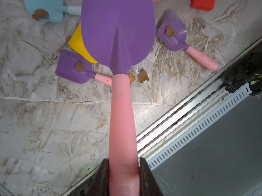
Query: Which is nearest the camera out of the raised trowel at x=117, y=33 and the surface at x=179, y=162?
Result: the raised trowel at x=117, y=33
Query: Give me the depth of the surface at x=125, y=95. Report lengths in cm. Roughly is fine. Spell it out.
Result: nine centimetres
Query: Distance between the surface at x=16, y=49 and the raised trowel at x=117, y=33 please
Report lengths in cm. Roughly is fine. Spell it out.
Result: thirty-four centimetres
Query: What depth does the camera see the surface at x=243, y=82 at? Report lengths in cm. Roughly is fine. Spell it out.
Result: thirty-six centimetres
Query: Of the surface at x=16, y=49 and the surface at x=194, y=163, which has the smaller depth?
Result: the surface at x=16, y=49
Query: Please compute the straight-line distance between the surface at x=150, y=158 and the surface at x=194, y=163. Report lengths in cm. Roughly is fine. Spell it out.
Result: seventeen centimetres
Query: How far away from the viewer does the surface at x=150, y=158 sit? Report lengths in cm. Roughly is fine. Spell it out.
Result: thirty-seven centimetres
